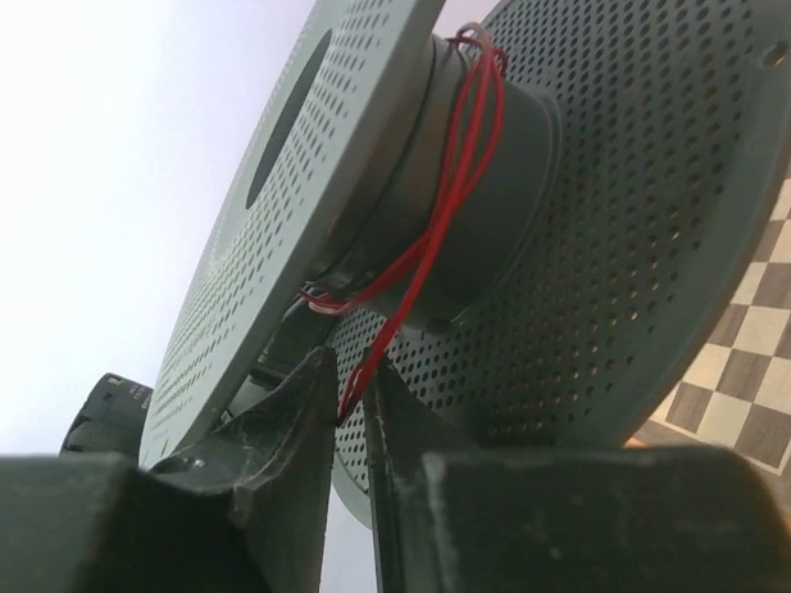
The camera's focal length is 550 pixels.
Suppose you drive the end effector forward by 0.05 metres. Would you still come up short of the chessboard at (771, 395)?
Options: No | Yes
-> Yes
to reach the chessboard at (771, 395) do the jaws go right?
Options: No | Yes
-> Yes
